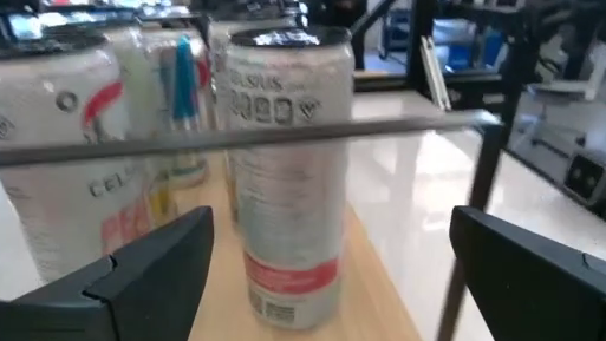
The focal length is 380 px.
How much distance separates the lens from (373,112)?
693 millimetres

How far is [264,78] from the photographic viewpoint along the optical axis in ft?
0.503

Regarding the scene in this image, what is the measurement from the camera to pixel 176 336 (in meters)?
0.083

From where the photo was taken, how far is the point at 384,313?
24.3 cm

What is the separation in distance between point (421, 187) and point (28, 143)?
0.444m

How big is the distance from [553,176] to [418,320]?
0.924 ft

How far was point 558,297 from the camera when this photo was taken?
7.0 cm

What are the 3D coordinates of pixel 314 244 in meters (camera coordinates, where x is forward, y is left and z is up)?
(0.206, -0.006, -0.040)

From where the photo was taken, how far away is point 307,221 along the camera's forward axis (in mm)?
196

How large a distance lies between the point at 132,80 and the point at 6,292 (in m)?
0.236

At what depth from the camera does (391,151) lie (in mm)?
595

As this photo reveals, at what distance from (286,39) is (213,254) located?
0.197 m

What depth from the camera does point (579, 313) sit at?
0.066m

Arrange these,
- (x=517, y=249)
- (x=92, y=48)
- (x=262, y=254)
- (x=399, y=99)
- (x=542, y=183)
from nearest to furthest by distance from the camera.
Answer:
(x=517, y=249) < (x=92, y=48) < (x=262, y=254) < (x=542, y=183) < (x=399, y=99)

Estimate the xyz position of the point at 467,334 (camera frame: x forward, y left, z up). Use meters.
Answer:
(0.290, -0.123, -0.123)

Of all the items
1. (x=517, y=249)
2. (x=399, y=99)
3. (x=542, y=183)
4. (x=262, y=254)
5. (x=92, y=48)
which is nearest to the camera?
(x=517, y=249)

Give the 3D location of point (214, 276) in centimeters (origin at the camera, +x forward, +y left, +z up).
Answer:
(27.5, 6.4, -7.6)

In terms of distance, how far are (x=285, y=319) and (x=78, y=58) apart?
0.568 feet

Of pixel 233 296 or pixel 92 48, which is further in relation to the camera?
pixel 233 296

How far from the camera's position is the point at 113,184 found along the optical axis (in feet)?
0.591

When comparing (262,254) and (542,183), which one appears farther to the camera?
(542,183)

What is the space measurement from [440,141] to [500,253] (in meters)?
0.574
